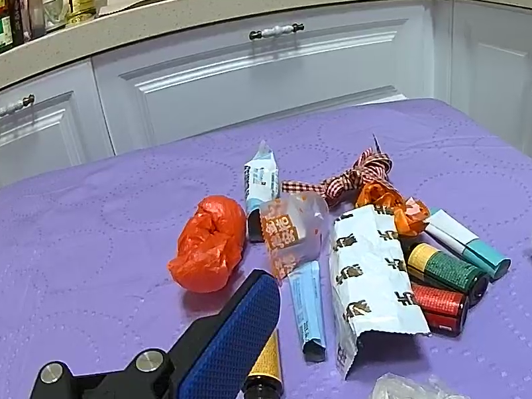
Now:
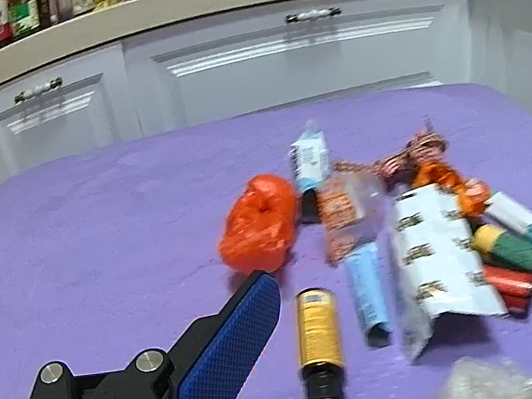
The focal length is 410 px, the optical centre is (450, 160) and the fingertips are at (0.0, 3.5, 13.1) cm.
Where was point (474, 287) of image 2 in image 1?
[401, 306]
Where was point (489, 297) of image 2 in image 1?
[414, 316]
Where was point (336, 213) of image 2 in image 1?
[277, 233]
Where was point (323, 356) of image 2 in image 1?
[261, 370]
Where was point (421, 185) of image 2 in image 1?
[361, 205]
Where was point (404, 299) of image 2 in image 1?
[337, 317]
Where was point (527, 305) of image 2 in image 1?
[459, 323]
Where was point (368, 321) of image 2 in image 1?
[304, 337]
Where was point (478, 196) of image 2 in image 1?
[416, 215]
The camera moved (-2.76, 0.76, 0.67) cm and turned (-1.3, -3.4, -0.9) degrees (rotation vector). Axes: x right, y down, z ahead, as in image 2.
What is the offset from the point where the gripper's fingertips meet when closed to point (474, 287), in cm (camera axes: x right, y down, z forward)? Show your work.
Same point in image 1: (401, 306)
Lens distortion: too large to triangulate
Depth ≈ 20.1 cm
Right of the camera ≈ 1.2 cm
Down from the camera ≈ 6.4 cm
Offset = (right, down, depth) − fingertips = (1.2, 6.4, 20.1) − (0.0, 3.5, 13.1) = (1.2, 2.9, 7.0) cm
If I closed now, would that point be between the fingertips? no
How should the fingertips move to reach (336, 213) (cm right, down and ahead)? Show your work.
Same point in image 1: (277, 233)
Lens distortion: too large to triangulate
Depth ≈ 25.3 cm
Right of the camera ≈ -7.3 cm
Down from the camera ≈ 3.3 cm
Offset = (right, down, depth) − fingertips = (-7.3, 3.3, 25.3) − (0.0, 3.5, 13.1) = (-7.3, -0.2, 12.2) cm
If I closed now, would that point be between the fingertips? no
